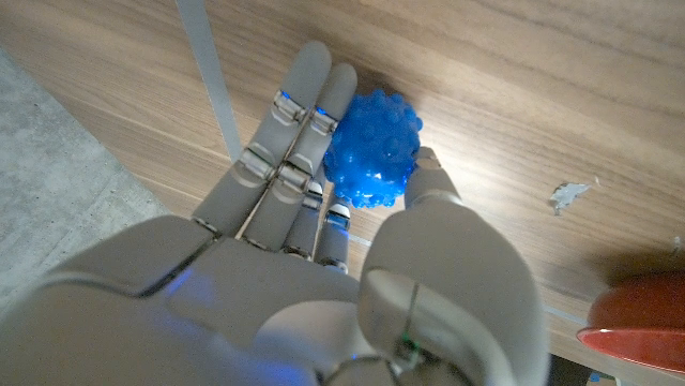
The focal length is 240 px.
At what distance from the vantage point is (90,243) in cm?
38.1

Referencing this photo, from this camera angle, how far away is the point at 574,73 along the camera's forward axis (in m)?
0.11

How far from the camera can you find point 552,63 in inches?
4.26

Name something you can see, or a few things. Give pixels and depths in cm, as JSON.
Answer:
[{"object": "blue stress ball", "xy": [368, 161], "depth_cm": 11.2}]

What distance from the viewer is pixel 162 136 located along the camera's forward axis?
0.880ft

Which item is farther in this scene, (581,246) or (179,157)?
(179,157)

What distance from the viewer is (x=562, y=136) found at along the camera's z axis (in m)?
0.13

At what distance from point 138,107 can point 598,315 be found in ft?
1.56

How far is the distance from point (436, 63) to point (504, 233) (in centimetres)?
17.8

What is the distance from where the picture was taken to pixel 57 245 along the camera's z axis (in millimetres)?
333

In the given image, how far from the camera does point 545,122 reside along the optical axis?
13.1 centimetres

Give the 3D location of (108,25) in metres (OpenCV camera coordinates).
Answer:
(-0.158, -0.110, 0.163)

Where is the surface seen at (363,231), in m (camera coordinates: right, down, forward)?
(0.034, 0.040, 0.317)

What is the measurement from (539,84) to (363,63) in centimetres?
8.8

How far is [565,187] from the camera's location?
0.531ft

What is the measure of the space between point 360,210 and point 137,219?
460 millimetres

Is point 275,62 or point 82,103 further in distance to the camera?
point 82,103

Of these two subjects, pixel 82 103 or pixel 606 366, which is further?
pixel 606 366
